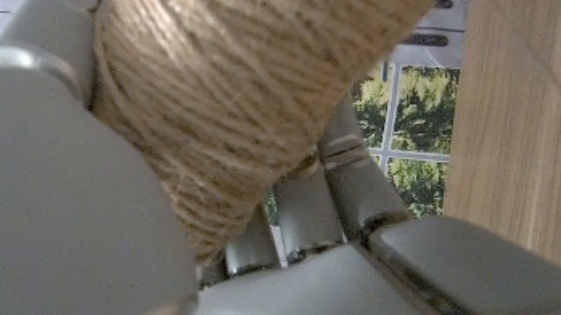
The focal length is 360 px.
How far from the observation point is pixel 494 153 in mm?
482

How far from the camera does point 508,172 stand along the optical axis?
1.496ft

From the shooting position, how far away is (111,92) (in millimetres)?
73

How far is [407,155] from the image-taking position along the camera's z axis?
1.891ft

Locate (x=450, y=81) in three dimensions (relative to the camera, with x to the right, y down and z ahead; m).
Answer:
(0.222, -0.094, 0.579)

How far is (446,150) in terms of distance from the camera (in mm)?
582

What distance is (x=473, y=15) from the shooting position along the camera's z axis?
22.06 inches

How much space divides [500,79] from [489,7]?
0.309 feet

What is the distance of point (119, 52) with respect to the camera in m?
0.072

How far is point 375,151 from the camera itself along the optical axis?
571mm

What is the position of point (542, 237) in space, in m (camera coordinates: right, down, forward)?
(0.230, 0.070, 0.400)

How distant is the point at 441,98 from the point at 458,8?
112mm

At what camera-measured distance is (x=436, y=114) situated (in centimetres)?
57.8

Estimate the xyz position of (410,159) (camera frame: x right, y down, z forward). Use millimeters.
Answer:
(174, 5, 577)
